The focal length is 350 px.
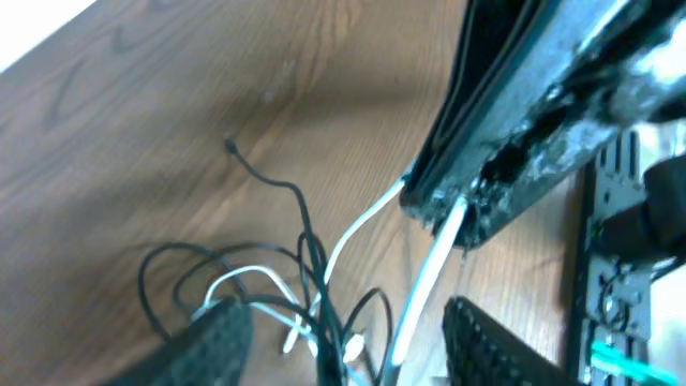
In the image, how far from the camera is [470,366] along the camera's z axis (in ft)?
0.255

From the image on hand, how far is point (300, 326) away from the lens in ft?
1.104

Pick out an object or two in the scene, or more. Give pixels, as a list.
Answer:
- white cable (429, 268)

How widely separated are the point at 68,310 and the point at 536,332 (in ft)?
1.519

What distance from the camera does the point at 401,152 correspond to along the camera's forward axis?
1.471ft

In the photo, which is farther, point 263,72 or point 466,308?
point 263,72

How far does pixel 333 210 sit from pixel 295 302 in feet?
0.361

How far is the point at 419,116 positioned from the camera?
0.481m

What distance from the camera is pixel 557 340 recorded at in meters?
0.364

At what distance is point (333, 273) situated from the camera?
1.205ft

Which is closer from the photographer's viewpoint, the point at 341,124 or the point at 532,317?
the point at 532,317

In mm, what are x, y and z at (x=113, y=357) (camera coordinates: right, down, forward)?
(-207, 146, 306)

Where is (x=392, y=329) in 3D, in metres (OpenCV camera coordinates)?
(0.048, 0.137, 0.349)

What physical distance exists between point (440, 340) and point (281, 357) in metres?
0.158

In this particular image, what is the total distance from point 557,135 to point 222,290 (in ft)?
1.133

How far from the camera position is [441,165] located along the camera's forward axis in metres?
0.062

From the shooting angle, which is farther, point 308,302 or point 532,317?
point 532,317

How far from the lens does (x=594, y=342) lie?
34.4 centimetres
